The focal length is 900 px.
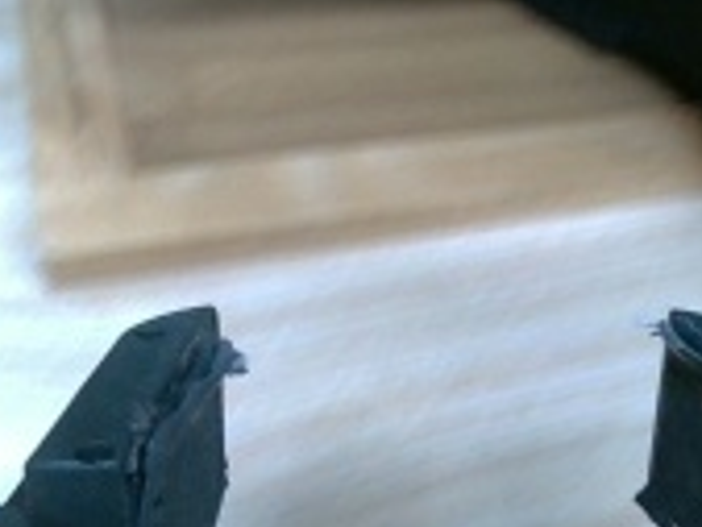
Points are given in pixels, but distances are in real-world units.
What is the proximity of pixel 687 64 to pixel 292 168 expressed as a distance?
10.1cm

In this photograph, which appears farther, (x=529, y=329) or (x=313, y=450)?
(x=529, y=329)

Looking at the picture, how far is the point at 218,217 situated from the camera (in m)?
0.187

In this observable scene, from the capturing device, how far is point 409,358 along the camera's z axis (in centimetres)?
17.7

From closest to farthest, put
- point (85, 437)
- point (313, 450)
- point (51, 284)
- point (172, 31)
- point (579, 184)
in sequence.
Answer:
point (85, 437) → point (313, 450) → point (51, 284) → point (579, 184) → point (172, 31)

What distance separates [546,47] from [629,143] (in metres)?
0.043

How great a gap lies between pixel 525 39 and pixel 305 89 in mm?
65

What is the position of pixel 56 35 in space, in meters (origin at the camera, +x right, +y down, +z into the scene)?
(-0.071, -0.055, 0.222)

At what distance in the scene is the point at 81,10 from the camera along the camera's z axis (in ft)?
0.755

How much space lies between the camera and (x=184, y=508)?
8.5 centimetres

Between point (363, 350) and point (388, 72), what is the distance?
0.281 feet

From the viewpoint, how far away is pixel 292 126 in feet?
0.704

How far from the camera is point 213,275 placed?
0.187 meters

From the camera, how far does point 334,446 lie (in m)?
0.162

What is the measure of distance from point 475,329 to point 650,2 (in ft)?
0.326

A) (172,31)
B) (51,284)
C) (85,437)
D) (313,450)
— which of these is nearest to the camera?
(85,437)

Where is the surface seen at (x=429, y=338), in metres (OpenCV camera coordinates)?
(0.016, 0.015, 0.181)

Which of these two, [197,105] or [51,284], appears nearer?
[51,284]

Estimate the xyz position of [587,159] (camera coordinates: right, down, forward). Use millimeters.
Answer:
(55, -24, 212)

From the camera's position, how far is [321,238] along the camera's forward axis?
193mm

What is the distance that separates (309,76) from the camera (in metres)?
0.228

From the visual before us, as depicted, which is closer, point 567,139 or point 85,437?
point 85,437
